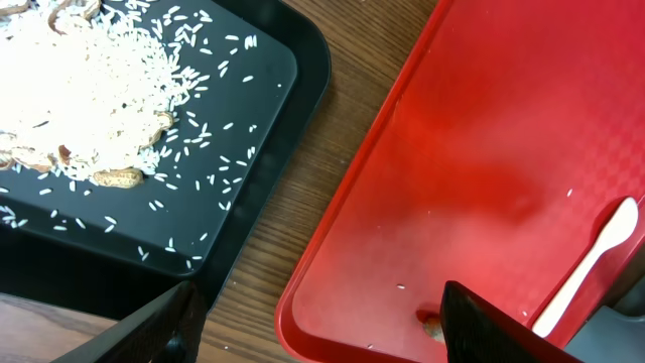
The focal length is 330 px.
In order to align with the black tray @ (x=272, y=91), should the arm translate left or right?
(A) left
(B) right
A

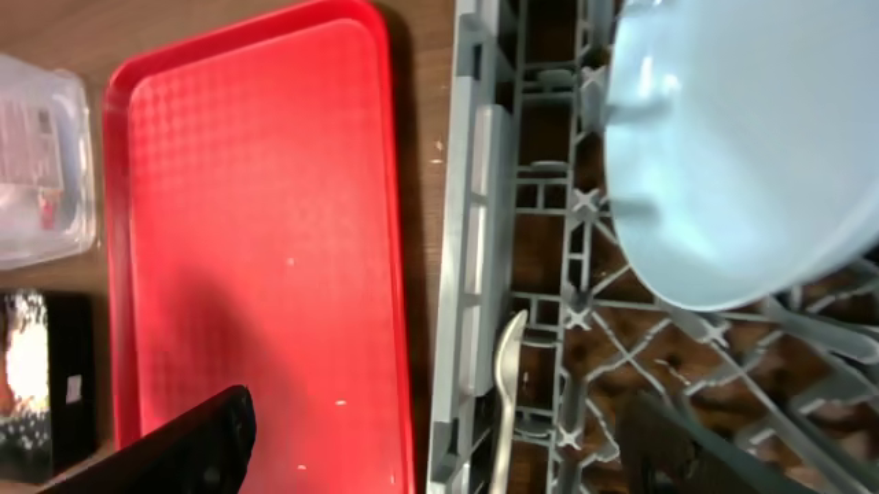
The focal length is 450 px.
In order to align with the pale bowl @ (x=743, y=151), should the arm translate left or right?
(A) left
(B) right
B

